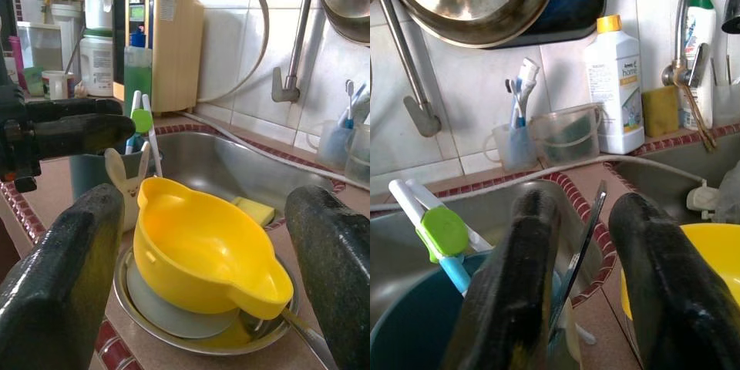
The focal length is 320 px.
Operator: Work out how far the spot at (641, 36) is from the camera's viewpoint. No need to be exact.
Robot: Around 59 cm.
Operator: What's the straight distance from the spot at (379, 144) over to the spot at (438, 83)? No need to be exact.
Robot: Around 15 cm.
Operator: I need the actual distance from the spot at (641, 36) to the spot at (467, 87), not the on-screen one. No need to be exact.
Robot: Around 35 cm.
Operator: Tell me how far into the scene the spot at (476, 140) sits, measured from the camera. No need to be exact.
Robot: Around 59 cm.
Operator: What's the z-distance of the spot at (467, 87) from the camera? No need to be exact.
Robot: Around 56 cm.
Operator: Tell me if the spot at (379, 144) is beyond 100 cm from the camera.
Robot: No.
